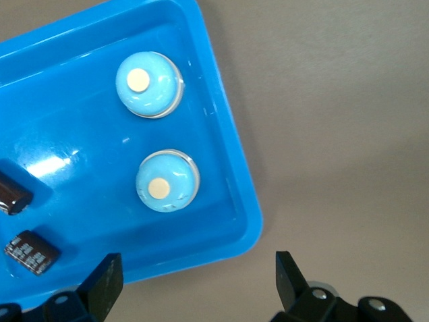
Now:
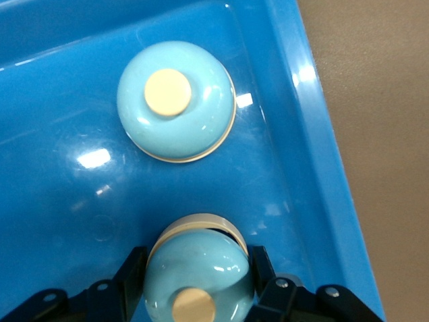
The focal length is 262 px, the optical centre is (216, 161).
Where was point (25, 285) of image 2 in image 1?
[73, 189]
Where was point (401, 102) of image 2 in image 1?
[283, 80]
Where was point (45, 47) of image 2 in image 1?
[77, 55]
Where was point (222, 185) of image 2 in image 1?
[178, 131]
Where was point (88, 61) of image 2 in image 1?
[101, 62]
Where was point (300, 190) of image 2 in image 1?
[217, 132]
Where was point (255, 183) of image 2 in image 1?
[196, 130]
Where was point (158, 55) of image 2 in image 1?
[134, 60]
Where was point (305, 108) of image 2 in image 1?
[211, 86]
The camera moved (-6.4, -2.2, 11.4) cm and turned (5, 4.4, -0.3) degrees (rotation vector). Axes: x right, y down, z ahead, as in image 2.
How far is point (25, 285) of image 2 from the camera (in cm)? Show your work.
In image 1: (73, 189)
Lens distortion: small
Without the rotation = (73, 189) rotated by (-5, -4.4, 0.3) degrees = (43, 213)
Parallax in y = 213 - 285 = -72 px
Pixels from centre = 213 - 161 = 52 px
Depth = (focal length * move down - pixels from centre * move ahead) / parallax = (262 * (-2.2) - 52 * 11.4) / (-72) = (-576.4 - 592.8) / (-72) = -1169.2 / (-72) = 16.2 cm
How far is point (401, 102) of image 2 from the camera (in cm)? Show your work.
In image 1: (283, 80)
Lens distortion: small
Without the rotation = (283, 80) rotated by (-5, -4.4, 0.3) degrees = (261, 106)
Parallax in x = 261 - 401 = -140 px
Pixels from centre = 261 - 216 = 45 px
Depth = (focal length * move right - pixels from centre * move ahead) / parallax = (262 * (-6.4) - 45 * 11.4) / (-140) = (-1676.8 - 513) / (-140) = -2189.8 / (-140) = 15.6 cm
